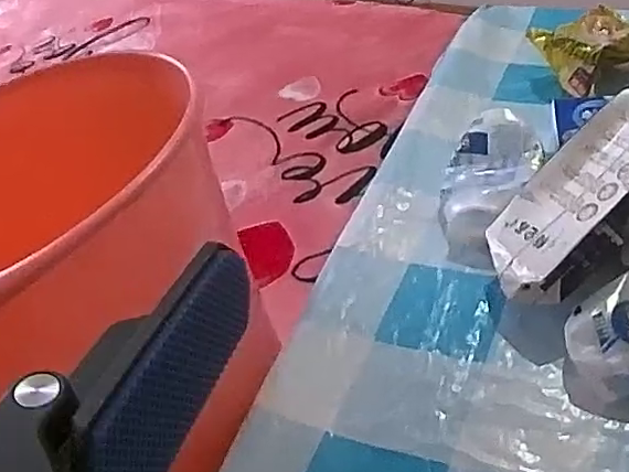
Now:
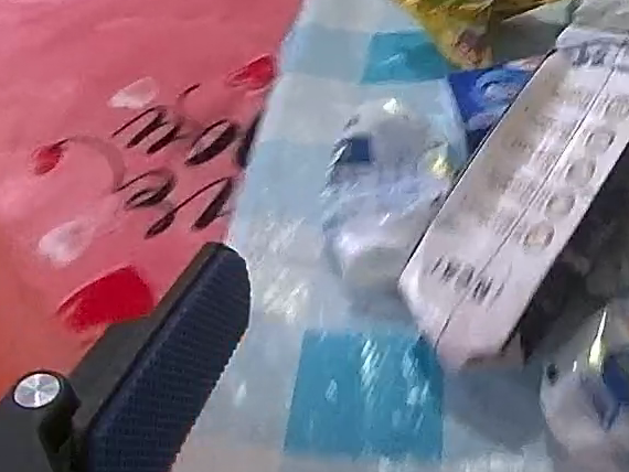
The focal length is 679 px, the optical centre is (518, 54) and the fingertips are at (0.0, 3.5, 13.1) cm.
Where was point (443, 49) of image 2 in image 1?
[561, 81]
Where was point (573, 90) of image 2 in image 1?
out of view
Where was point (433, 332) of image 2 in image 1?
[500, 269]
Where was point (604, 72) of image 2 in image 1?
out of view
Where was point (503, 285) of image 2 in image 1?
[554, 241]
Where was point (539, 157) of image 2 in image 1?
[601, 158]
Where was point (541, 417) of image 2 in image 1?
[563, 341]
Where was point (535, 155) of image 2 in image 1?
[599, 157]
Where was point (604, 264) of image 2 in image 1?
out of view
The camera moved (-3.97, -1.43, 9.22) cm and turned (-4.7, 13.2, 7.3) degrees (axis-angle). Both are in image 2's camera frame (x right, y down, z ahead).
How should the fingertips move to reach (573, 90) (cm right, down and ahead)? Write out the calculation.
Same point in image 1: out of view, so can't triangulate
Depth by eye ≈ 26.5 cm
Right of the camera = (x − centre x) × depth ÷ focal length = (573 − 518) × 26.5 ÷ 679 = 2.1 cm
Down from the camera = (y − centre y) × depth ÷ focal length = (90 − 54) × 26.5 ÷ 679 = 1.4 cm
Offset = (right, down, depth) − fingertips = (2.1, 1.4, 26.5) − (0.0, 3.5, 13.1) = (2.1, -2.1, 13.4) cm
Between the fingers? no
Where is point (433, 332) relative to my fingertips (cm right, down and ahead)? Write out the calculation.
Same point in image 1: (500, 269)
Lens distortion: too large to triangulate
Depth by eye ≈ 21.9 cm
Right of the camera ≈ -3.0 cm
Down from the camera ≈ 9.6 cm
Offset = (right, down, depth) − fingertips = (-3.0, 9.6, 21.9) − (0.0, 3.5, 13.1) = (-3.0, 6.1, 8.8) cm
Between the fingers? no
